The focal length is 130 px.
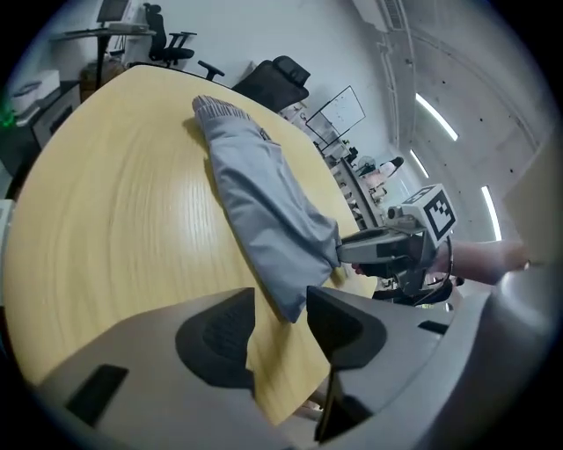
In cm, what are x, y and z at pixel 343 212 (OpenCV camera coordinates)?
(18.2, -2.5, 36.6)

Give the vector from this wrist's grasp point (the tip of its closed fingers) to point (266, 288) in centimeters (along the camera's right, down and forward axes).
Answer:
(-2.1, 1.4, 1.3)

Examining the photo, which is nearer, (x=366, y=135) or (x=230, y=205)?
(x=230, y=205)

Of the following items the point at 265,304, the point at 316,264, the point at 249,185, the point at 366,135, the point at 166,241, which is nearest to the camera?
the point at 166,241

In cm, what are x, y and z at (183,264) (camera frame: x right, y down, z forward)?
(-7.6, 3.4, 8.8)

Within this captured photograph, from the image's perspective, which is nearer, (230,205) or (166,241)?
(166,241)

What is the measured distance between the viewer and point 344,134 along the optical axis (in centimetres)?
399.7

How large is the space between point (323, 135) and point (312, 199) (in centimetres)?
441.0

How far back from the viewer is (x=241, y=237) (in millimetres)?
128

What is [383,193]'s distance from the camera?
1.358 m

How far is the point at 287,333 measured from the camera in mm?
112

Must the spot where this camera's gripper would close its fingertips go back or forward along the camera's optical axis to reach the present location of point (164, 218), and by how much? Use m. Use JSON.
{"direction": "back", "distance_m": 0.019}

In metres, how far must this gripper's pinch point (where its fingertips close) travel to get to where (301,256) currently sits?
0.048

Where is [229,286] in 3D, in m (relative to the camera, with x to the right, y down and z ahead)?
(-0.044, 0.056, 0.103)

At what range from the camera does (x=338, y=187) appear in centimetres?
43.8

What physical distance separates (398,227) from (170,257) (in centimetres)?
27.0

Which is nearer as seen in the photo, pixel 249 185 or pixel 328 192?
pixel 249 185

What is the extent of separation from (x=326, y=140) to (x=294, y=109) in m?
1.788

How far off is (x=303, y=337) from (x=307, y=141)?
0.546m

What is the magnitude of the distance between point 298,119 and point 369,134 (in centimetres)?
362.3

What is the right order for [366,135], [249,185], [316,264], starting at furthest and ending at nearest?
[366,135], [316,264], [249,185]

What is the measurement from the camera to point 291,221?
151mm

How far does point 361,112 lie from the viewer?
2.785 m

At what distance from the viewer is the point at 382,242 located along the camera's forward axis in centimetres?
14.3

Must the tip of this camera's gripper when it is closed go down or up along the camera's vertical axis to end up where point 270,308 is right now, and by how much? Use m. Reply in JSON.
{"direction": "down", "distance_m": 0.031}

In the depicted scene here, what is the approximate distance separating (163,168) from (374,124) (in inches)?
241.56

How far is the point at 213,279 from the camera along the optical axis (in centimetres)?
9.8
